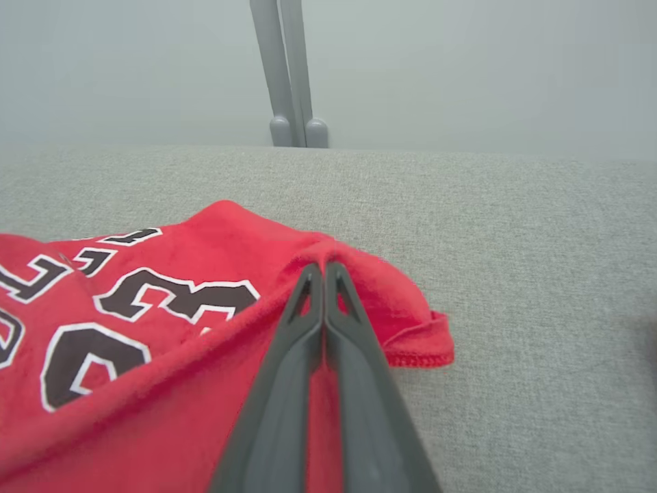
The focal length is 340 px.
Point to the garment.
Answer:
(79, 343)

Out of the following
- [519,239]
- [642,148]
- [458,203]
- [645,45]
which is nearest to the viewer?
[519,239]

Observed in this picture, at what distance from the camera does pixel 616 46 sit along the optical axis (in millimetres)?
446

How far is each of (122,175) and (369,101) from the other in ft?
1.313

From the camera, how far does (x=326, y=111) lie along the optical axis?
1.909 ft

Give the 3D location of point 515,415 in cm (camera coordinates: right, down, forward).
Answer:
(8.8, 8.0, 16.1)

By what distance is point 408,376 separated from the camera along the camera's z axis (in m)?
0.173

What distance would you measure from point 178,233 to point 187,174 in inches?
4.68

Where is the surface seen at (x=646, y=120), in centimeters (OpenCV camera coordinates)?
(48.1, -19.0, 51.3)

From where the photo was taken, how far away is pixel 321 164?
30.8 cm

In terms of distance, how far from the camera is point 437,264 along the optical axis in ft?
0.721

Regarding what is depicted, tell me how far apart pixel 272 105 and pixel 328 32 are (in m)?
0.160

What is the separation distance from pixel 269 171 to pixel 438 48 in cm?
34.8

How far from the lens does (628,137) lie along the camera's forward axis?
0.537 m

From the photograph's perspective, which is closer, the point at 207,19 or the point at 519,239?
the point at 519,239

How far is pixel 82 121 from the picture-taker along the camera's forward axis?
2.218 ft

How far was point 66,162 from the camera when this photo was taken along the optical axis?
12.94 inches

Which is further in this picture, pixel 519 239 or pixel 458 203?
pixel 458 203
